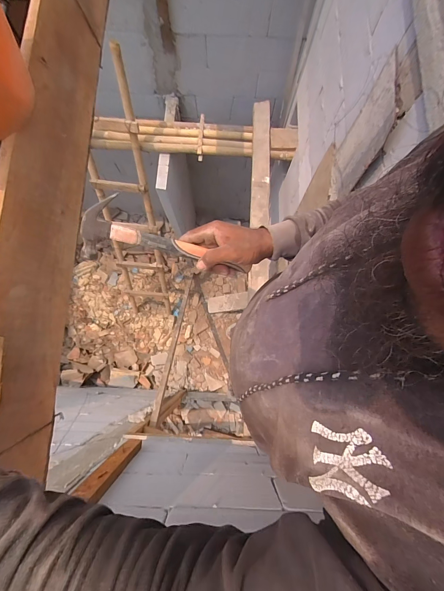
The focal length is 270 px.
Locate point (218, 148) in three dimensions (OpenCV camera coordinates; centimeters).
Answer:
(-2.3, -108.2, 200.5)

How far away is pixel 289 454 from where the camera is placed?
0.278m

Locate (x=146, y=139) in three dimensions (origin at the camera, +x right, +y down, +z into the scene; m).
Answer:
(-0.540, -1.127, 1.970)

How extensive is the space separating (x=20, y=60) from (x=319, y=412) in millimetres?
558

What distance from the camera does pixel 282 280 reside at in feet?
1.176

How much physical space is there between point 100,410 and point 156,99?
96.04 inches

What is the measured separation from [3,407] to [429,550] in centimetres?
46.5

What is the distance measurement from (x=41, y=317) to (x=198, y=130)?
2.016 metres

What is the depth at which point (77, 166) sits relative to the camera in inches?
21.72

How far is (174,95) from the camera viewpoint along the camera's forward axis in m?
2.125

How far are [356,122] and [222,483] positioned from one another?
130.5cm

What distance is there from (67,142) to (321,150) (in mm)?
1294

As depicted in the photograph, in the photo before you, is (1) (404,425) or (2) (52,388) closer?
(1) (404,425)

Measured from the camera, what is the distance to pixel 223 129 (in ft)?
6.661

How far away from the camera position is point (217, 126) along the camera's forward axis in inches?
79.42

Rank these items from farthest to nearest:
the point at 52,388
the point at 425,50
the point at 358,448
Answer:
the point at 425,50
the point at 52,388
the point at 358,448

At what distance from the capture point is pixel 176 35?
5.552 feet

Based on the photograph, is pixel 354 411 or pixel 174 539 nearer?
pixel 354 411

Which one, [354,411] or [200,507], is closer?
[354,411]

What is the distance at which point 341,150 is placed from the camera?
107.2 cm

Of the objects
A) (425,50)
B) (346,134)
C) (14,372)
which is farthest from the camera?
(346,134)

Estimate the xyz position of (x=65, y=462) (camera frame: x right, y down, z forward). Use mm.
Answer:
(-563, 602, 982)

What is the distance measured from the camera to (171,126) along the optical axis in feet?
6.616
